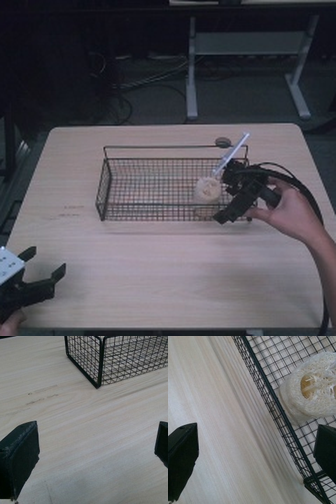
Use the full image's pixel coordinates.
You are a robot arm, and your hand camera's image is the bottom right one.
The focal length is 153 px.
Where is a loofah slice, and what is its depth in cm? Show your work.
Location: (318, 388)
Edge pixels: (305, 361), (331, 415)
Apparent size = sqrt((331 - 305)^2 + (415 - 361)^2) = 60 px
Actual size ≈ 5.8 cm
Distance = focal length * actual size / apparent size = 153 * 5.8 / 60 = 14.8 cm
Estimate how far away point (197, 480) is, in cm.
22.1
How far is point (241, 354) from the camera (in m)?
0.241
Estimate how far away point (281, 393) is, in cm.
17.1
